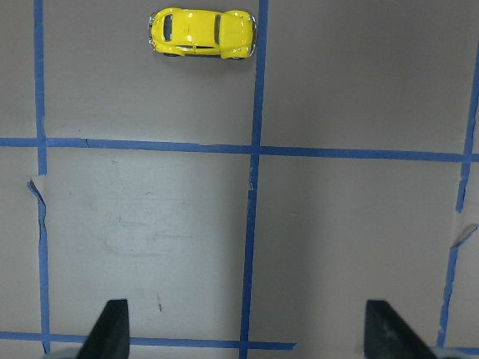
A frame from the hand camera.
(1) How far does the hand need to go straight ahead to be even with the car? Give it in centimeters. Roughly is fine. Leave out the unit.
Solution: 25
(2) I'm aiming for the car: left or right from here?
Solution: left
(3) Wrist camera view: which way, up or down, to aim the gripper at the car?
Solution: up
